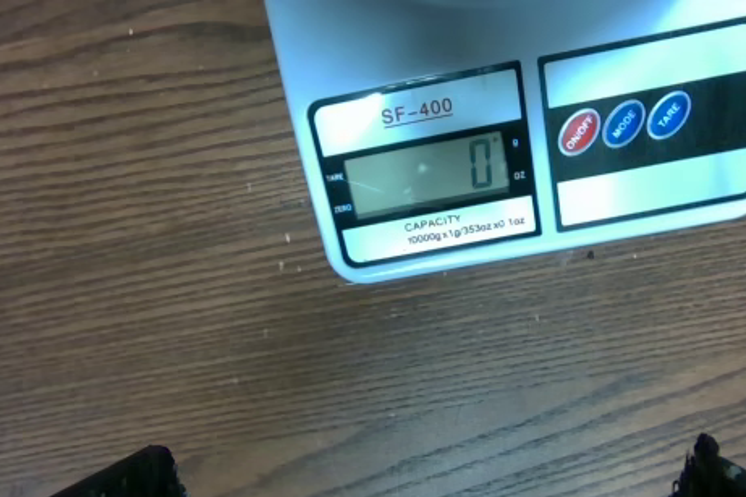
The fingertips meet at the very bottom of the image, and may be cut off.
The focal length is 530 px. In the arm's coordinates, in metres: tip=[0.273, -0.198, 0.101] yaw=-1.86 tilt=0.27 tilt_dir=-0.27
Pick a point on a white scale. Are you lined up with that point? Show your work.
White scale: pixel (521, 128)
Where the gripper would land: (438, 327)
Gap right in the picture ≈ 0.026 m
Gap up in the picture ≈ 0.071 m
Picture right, in the arm's axes = (cos(yaw), sin(yaw)) = (cos(-1.86), sin(-1.86)) = (-0.285, -0.958)
Picture up, in the arm's axes = (-sin(yaw), cos(yaw)) = (0.958, -0.285)
Move = gap right × picture right + gap up × picture up = 0.026 × (-0.285, -0.958) + 0.071 × (0.958, -0.285) = (0.061, -0.045) m
New position = tip + move = (0.273, -0.198) + (0.061, -0.045) = (0.334, -0.243) m
Distance to move = √(0.061² + (-0.045)²) = 0.076 m
Lined up (within 0.02 m)? 0.076 ≥ 0.02, so no
